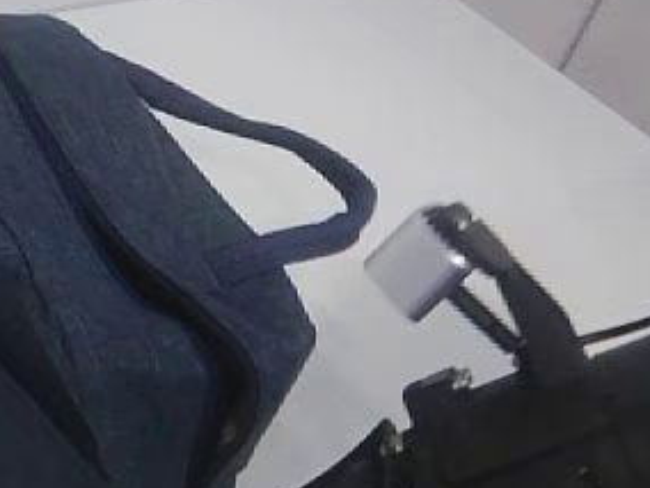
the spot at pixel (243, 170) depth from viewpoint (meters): 0.736
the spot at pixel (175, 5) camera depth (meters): 0.869
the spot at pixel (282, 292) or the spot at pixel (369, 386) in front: spot at pixel (282, 292)
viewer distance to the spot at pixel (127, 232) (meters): 0.376
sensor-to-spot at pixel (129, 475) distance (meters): 0.355
